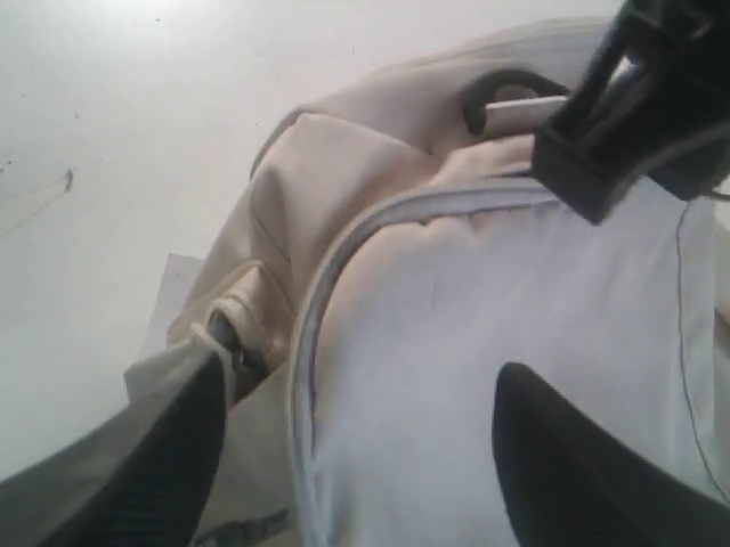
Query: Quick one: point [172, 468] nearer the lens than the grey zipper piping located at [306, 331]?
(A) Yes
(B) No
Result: (A)
